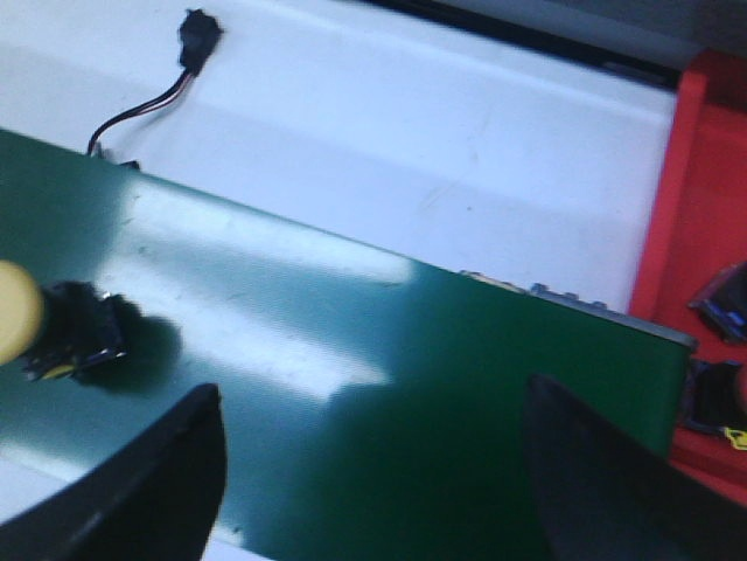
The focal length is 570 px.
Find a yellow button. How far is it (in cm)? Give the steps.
Pixel: (21, 300)
Edge pixels: (22, 268), (22, 353)
Apparent size = 353 - 268 = 85 px
Physical size ≈ 2.5 cm
Distance = focal length × physical size / apparent size = 570 × 2.5 / 85 = 16.8 cm
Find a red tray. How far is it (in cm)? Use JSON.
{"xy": [698, 219], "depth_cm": 35.0}
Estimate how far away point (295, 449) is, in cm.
25.7
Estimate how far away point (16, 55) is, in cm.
38.2
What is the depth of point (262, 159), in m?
0.363
